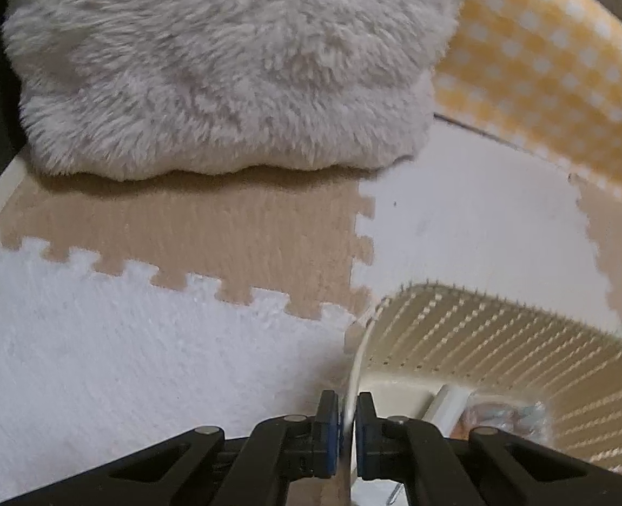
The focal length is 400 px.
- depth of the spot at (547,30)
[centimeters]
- Approximately 31.2 centimeters
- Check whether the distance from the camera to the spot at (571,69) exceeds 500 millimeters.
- No
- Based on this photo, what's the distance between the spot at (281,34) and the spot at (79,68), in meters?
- Approximately 0.130 meters
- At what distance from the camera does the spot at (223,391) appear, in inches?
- Approximately 8.8 inches
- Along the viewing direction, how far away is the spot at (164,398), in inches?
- Approximately 8.4 inches
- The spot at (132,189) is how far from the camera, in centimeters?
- Approximately 29.7 centimeters
